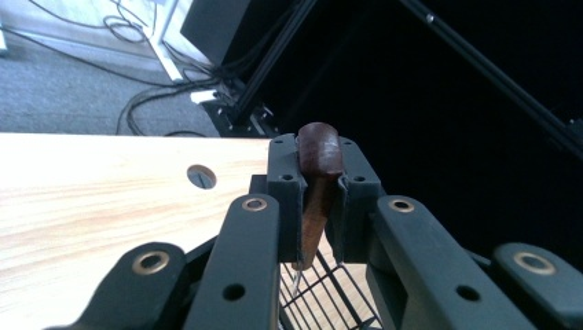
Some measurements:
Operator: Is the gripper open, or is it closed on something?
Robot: The gripper is closed on a brown wooden handle.
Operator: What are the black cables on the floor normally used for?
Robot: Carrying power or data
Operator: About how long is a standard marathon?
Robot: A standard marathon is about 42.2 kilometres long.
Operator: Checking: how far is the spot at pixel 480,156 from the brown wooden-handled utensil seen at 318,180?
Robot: approx. 1221 millimetres
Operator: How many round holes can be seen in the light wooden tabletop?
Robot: There is one round hole in the tabletop.
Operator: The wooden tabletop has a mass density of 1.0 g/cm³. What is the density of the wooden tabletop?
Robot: 1.0 g/cm³
